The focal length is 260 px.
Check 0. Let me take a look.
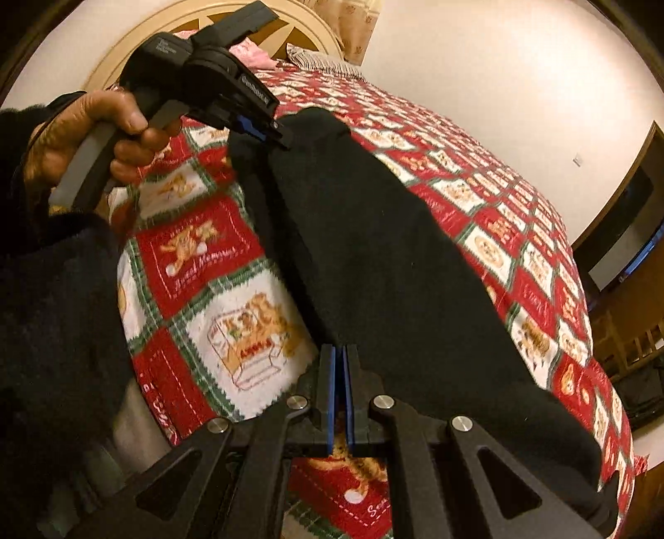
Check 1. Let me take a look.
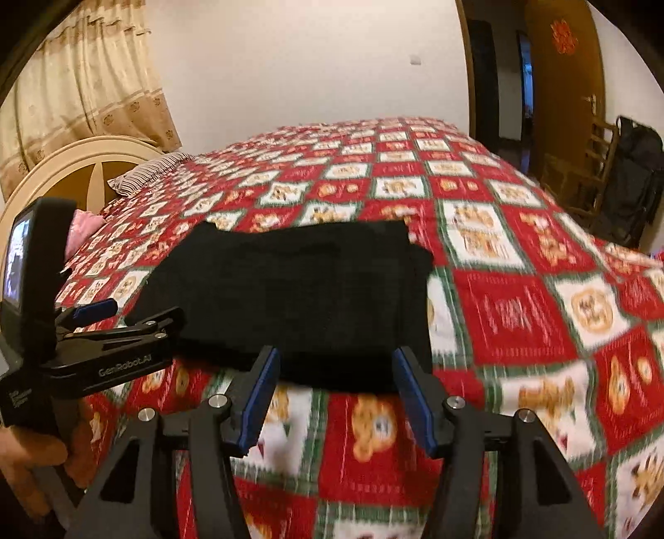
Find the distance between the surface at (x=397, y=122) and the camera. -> 83.9cm
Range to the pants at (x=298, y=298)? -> 17.4cm
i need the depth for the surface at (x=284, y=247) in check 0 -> 19.0cm
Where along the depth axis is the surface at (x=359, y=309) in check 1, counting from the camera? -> 15.3cm
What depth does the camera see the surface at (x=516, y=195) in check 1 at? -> 31.1cm
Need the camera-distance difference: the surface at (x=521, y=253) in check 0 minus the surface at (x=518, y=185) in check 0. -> -36.1cm
